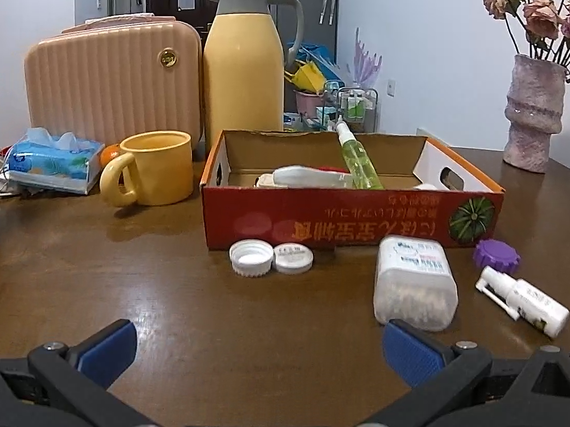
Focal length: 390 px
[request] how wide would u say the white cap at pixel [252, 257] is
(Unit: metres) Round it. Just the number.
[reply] 0.04
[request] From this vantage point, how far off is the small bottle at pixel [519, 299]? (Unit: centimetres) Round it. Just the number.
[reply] 28
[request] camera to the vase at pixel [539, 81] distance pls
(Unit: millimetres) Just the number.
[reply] 578
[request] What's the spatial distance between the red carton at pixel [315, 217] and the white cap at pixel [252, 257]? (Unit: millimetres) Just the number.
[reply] 73
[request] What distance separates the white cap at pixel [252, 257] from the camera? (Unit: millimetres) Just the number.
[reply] 358
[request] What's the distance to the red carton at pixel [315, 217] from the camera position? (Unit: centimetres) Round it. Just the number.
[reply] 37
